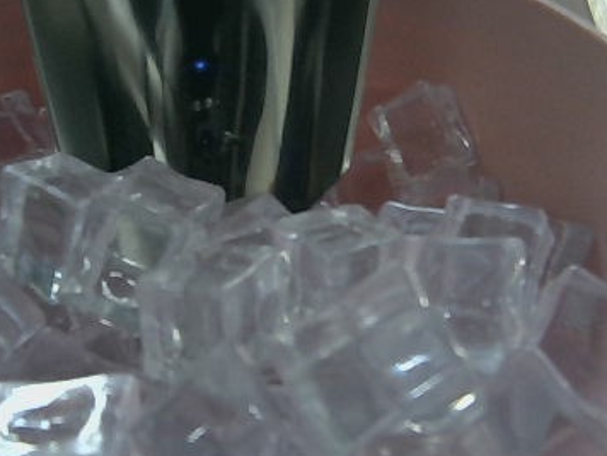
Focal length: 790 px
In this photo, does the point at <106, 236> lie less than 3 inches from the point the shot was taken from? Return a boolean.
false
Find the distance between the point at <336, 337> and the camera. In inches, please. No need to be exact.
around 6 inches
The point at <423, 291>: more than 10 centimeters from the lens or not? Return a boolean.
true
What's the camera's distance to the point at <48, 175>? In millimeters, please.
around 164 millimeters
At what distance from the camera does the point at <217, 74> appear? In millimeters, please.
around 176 millimeters
